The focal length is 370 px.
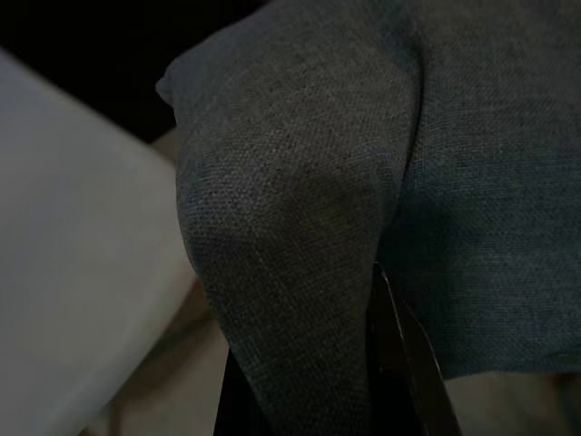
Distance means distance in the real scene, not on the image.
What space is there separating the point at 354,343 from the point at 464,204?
0.050m

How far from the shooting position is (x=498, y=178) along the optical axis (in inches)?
3.58

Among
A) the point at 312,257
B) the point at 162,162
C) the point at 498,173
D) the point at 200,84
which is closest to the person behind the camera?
the point at 312,257

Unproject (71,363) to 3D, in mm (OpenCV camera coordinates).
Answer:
(-238, 159, 388)

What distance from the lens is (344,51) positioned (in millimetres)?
95

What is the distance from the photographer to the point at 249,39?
114mm

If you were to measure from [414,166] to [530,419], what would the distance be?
998 mm

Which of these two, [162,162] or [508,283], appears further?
[162,162]

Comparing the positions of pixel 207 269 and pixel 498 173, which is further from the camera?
pixel 498 173

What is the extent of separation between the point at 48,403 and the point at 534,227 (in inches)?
18.32

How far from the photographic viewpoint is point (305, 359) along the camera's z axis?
0.061 m

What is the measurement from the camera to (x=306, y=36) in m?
0.100

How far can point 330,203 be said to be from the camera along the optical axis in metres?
0.073

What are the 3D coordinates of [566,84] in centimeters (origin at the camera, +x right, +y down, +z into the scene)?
(7.1, -3.4, 9.6)

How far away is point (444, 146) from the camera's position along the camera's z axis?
92 millimetres

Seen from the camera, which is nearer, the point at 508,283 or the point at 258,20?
the point at 508,283

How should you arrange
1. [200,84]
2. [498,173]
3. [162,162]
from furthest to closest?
[162,162]
[200,84]
[498,173]

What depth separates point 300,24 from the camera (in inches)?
4.12

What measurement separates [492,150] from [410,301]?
4.4cm

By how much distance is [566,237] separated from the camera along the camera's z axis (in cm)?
9.1

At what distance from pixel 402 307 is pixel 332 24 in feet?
0.252

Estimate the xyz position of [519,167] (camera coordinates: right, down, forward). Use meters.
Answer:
(0.055, -0.012, 0.091)
